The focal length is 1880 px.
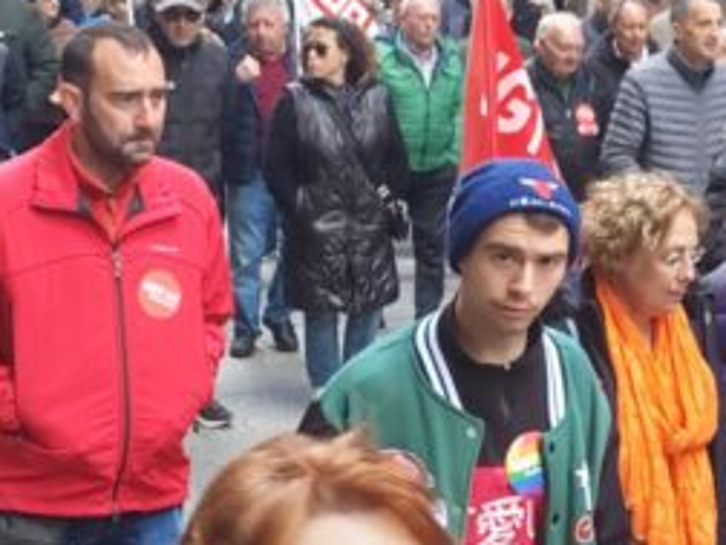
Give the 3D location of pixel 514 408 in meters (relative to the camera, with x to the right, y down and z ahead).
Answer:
(0.27, 0.24, 3.42)

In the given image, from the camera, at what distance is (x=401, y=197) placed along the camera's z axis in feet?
29.1

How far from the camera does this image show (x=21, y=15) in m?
9.97

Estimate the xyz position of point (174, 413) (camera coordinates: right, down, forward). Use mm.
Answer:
(-400, 305, 4266)

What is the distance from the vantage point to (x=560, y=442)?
341 centimetres

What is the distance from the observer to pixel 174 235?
4.37m

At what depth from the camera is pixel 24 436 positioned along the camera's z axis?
4.18 meters

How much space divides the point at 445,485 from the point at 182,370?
1.12 m

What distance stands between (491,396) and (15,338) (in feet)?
4.09

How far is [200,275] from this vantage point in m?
4.43

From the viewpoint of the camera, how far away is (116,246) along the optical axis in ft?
14.0

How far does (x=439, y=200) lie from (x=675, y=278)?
5.09 m

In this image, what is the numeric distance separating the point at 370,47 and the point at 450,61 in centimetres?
45

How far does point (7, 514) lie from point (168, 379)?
43cm

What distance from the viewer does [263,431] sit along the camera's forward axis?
8.05 meters

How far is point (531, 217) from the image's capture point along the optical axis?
11.1 ft

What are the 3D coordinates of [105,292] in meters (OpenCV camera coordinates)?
(-0.55, 0.04, 4.25)

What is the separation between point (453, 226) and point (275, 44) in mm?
6547
